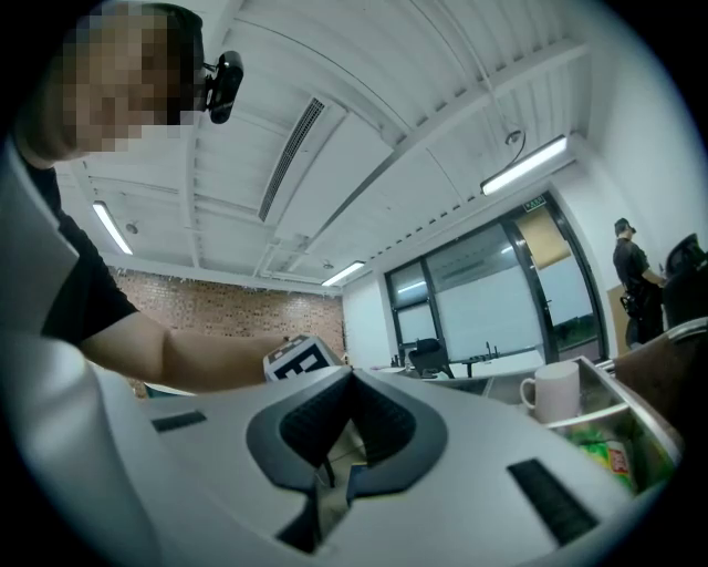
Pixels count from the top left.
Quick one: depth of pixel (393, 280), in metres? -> 3.547 metres.
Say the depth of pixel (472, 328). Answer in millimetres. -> 2351 millimetres.
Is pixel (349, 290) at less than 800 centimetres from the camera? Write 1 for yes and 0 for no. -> 1
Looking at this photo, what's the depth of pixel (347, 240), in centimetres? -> 283.0 centimetres.
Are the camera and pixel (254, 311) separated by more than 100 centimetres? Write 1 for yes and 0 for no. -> 1
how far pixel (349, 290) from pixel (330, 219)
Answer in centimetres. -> 219.6 centimetres.
